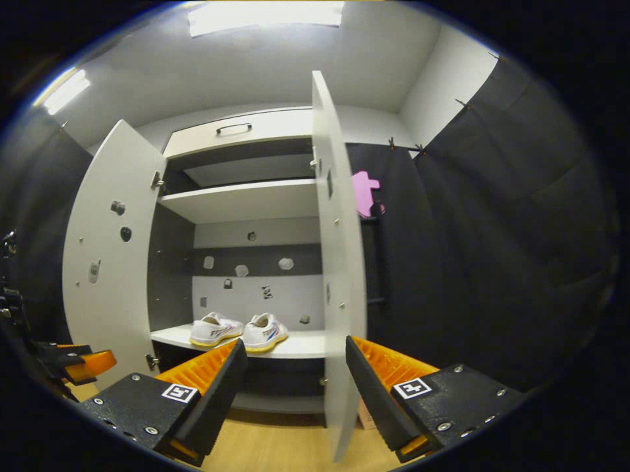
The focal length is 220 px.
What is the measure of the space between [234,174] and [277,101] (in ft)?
5.39

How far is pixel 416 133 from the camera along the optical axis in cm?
157.0

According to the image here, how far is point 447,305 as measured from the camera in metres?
0.75

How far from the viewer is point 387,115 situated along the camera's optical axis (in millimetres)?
1781

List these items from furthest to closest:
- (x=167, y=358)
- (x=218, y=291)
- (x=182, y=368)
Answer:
(x=218, y=291) → (x=167, y=358) → (x=182, y=368)

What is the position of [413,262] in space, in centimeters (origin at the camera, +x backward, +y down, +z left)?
(-85.6, 13.0, -44.3)

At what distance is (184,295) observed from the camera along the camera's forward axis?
0.62 metres

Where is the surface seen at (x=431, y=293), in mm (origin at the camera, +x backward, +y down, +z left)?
(-796, 280, -523)

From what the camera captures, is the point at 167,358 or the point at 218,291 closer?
the point at 167,358

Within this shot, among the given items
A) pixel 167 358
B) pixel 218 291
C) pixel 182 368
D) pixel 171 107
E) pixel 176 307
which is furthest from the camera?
pixel 171 107

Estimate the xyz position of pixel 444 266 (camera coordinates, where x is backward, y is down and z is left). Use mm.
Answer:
(-828, 152, -604)

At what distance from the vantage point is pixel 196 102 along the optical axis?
4.914 ft

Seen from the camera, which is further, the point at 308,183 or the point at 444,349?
the point at 444,349

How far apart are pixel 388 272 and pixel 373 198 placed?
39.9 centimetres

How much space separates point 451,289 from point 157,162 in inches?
48.36

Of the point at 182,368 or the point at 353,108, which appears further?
the point at 353,108

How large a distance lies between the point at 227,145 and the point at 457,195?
0.95 m

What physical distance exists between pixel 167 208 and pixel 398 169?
3.595 ft

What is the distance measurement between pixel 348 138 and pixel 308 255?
1.38 metres

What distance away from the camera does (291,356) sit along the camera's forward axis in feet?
1.29

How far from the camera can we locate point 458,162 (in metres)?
0.76

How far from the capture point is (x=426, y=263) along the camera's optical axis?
846mm

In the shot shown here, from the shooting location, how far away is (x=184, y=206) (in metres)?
0.57
